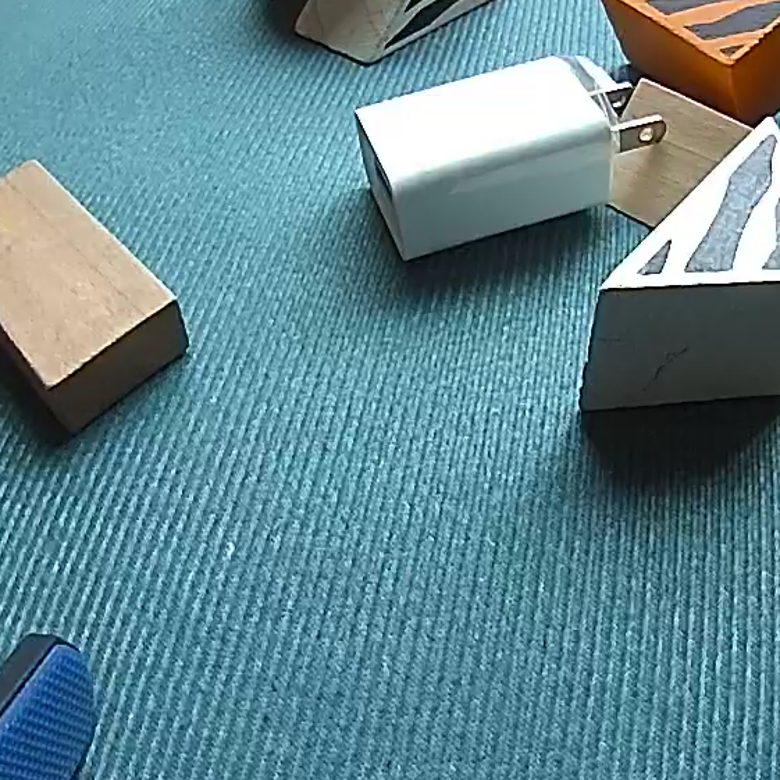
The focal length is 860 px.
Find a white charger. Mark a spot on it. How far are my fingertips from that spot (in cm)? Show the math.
Where the fingertips would meet: at (446, 614), depth ≈ 13.1 cm
White charger: at (498, 150), depth ≈ 14.7 cm
Ahead = object depth - fingertip depth = 14.7 - 13.1 = 1.6 cm
Right of the fingertips ≈ 0.9 cm
Down from the fingertips ≈ -7.7 cm
Total distance = √(ahead² + right² + down²) = √(1.6² + 0.9² + (-7.7)²) = 7.9 cm
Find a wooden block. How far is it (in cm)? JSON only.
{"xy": [88, 326], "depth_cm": 13.3}
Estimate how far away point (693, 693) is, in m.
0.11
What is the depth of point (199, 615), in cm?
11.8
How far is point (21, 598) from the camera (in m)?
0.12
